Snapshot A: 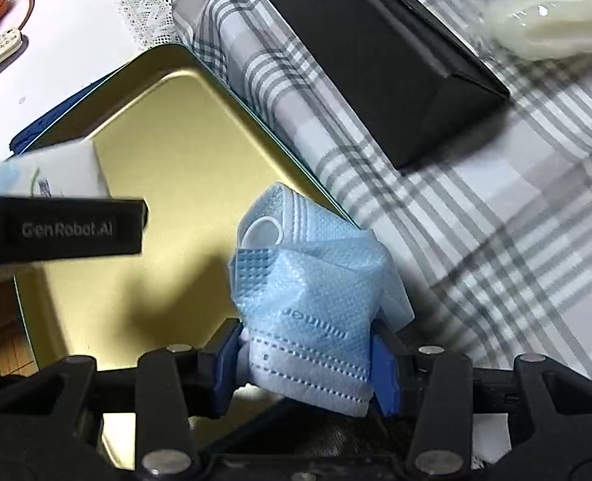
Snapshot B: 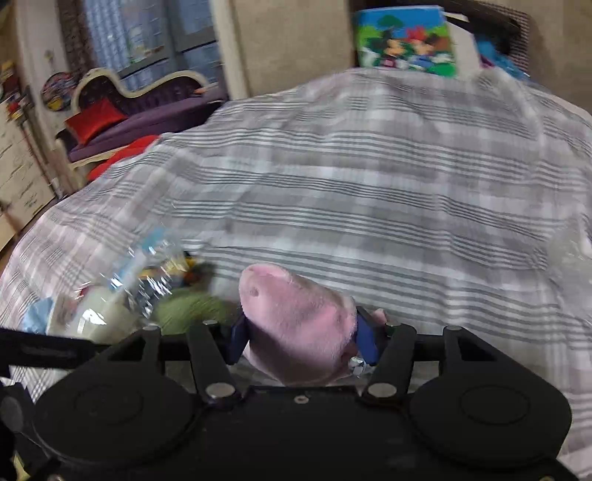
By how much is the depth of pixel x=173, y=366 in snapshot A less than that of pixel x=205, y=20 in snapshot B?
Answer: 49.1 inches
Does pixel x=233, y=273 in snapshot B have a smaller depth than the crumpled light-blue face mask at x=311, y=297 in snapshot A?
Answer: No
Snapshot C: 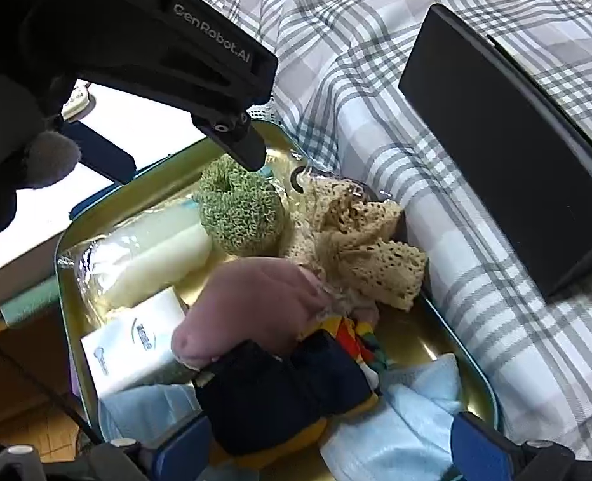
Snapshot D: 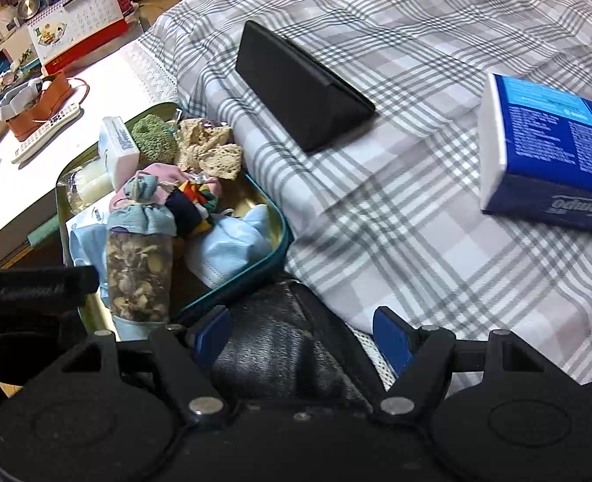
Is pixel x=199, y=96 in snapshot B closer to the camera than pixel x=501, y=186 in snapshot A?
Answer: No
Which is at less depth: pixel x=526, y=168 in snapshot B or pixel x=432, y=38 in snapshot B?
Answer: Pixel x=526, y=168 in snapshot B
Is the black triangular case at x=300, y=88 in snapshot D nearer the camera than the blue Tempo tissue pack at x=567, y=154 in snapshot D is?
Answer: No
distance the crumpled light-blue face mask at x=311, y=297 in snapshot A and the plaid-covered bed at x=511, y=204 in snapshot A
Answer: 5.2 inches
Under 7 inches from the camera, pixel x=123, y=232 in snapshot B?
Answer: No
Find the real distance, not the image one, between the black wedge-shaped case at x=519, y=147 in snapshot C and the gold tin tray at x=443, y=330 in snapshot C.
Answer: 4.0 inches
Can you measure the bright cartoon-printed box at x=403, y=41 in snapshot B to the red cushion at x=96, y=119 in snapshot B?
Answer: 79.8 inches
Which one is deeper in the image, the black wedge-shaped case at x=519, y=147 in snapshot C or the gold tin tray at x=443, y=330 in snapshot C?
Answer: The gold tin tray
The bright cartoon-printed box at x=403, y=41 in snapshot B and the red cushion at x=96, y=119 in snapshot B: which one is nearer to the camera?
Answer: The bright cartoon-printed box
